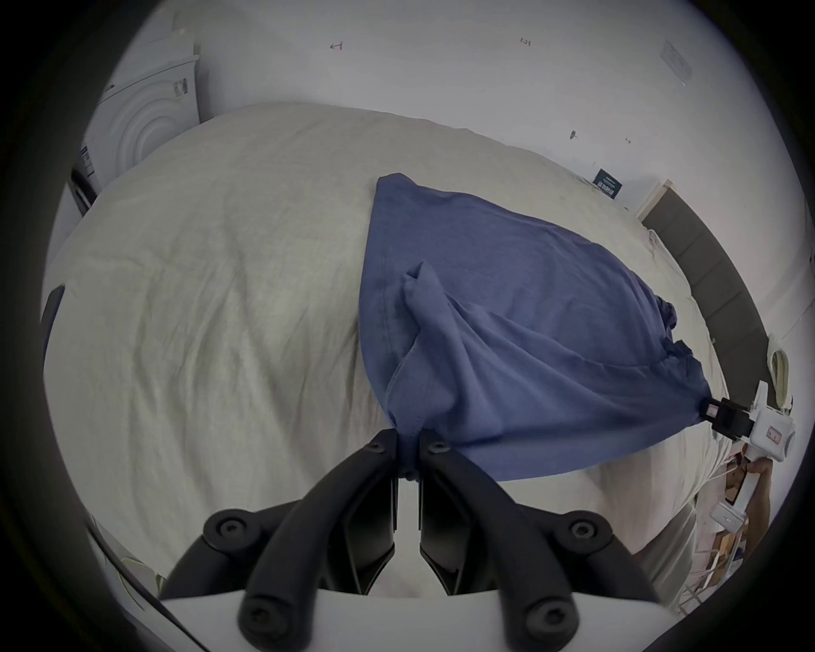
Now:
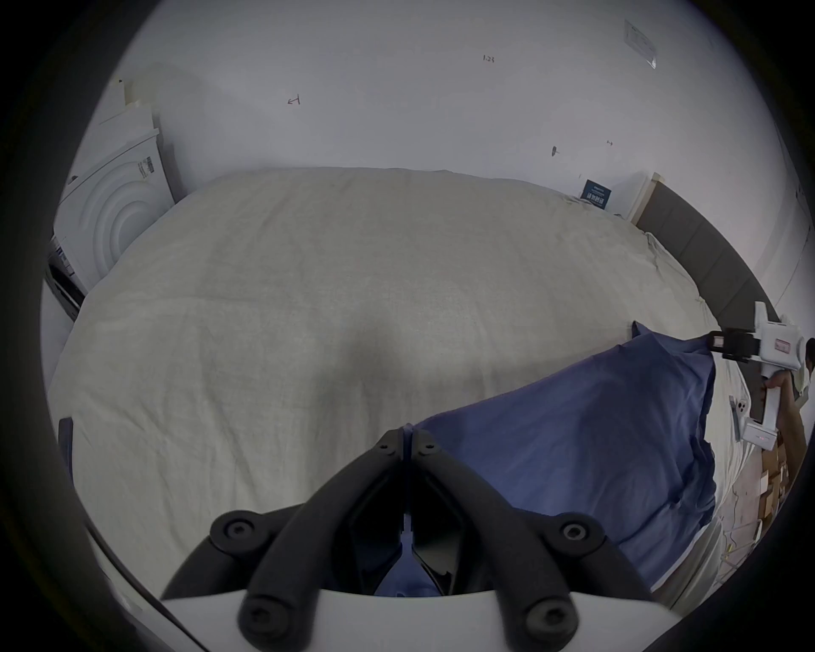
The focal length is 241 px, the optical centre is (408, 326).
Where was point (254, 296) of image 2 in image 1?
[285, 170]
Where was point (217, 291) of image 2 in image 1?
[248, 167]
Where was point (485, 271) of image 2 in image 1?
[491, 193]
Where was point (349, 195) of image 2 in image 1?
[377, 126]
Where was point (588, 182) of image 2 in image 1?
[602, 172]
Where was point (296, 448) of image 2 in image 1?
[301, 267]
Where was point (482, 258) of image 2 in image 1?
[490, 185]
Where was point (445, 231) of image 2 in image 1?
[460, 162]
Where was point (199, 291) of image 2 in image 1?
[230, 168]
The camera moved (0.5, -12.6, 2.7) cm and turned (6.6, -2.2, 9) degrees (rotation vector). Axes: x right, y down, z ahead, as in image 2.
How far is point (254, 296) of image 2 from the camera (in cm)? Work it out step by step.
In image 1: (285, 170)
Lens distortion: too large to triangulate
Depth by eye: about 28.2 cm
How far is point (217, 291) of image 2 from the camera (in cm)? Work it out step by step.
In image 1: (248, 167)
Lens distortion: too large to triangulate
Depth by eye: about 28.0 cm
